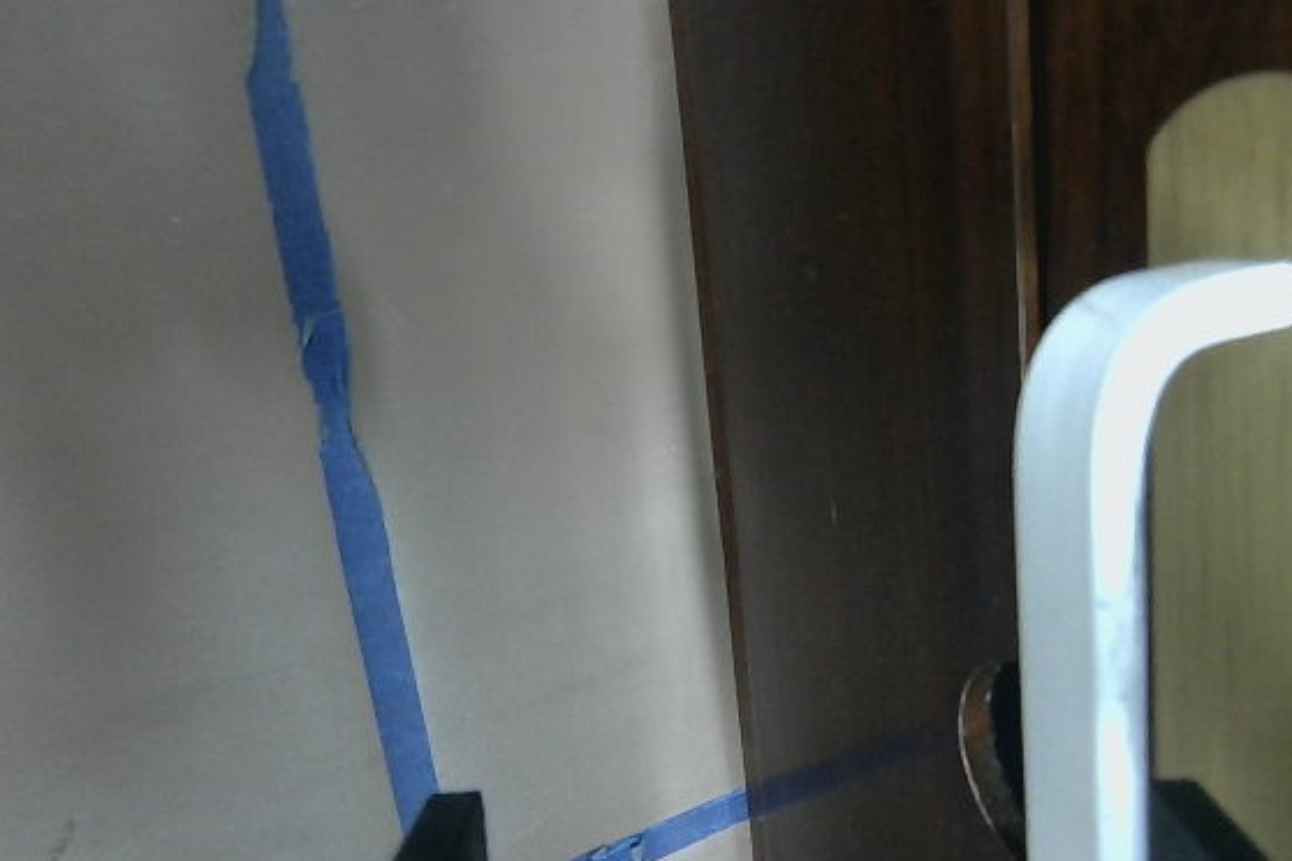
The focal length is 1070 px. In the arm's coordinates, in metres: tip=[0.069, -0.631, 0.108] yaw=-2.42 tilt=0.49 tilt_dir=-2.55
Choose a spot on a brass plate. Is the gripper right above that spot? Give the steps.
Brass plate: at (1274, 214)
Going straight down, the gripper lands at: (551, 595)
Gap right in the image ≈ 0.033 m
Gap up in the image ≈ 0.086 m
Image right, in the arm's axes = (cos(yaw), sin(yaw)) = (cos(-2.42), sin(-2.42)) = (-0.751, -0.661)
Image up, in the arm's axes = (-sin(yaw), cos(yaw)) = (0.661, -0.751)
Move = gap right × image right + gap up × image up = 0.033 × (-0.751, -0.661) + 0.086 × (0.661, -0.751) = (0.032, -0.086) m
Target = tip + move = (0.069, -0.631) + (0.032, -0.086) = (0.101, -0.717) m
Distance to move = √(0.032² + (-0.086)²) = 0.092 m
Lined up (within 0.02 m)? 0.092 ≥ 0.02, so no
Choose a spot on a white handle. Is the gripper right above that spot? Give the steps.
White handle: at (1107, 628)
Going straight down, the gripper lands at: (551, 595)
Gap right in the image ≈ 0.011 m
Gap up in the image ≈ 0.041 m (measured parallel to the ground, though from here the point appears below the landing spot)
Image right, in the arm's axes = (cos(yaw), sin(yaw)) = (cos(-2.42), sin(-2.42)) = (-0.751, -0.661)
Image up, in the arm's axes = (-sin(yaw), cos(yaw)) = (0.661, -0.751)
Move = gap right × image right + gap up × image up = 0.011 × (-0.751, -0.661) + 0.041 × (0.661, -0.751) = (0.019, -0.038) m
Target = tip + move = (0.069, -0.631) + (0.019, -0.038) = (0.088, -0.669) m
Distance to move = √(0.019² + (-0.038)²) = 0.042 m
Lined up (within 0.02 m)? 0.042 ≥ 0.02, so no
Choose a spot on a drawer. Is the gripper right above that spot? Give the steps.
Drawer: at (1084, 5)
Going straight down, the gripper lands at: (551, 595)
Gap right in the image ≈ 0.033 m
Gap up in the image ≈ 0.115 m
Image right, in the arm's axes = (cos(yaw), sin(yaw)) = (cos(-2.42), sin(-2.42)) = (-0.751, -0.661)
Image up, in the arm's axes = (-sin(yaw), cos(yaw)) = (0.661, -0.751)
Move = gap right × image right + gap up × image up = 0.033 × (-0.751, -0.661) + 0.115 × (0.661, -0.751) = (0.051, -0.108) m
Target = tip + move = (0.069, -0.631) + (0.051, -0.108) = (0.120, -0.739) m
Distance to move = √(0.051² + (-0.108)²) = 0.119 m
Lined up (within 0.02 m)? 0.119 ≥ 0.02, so no
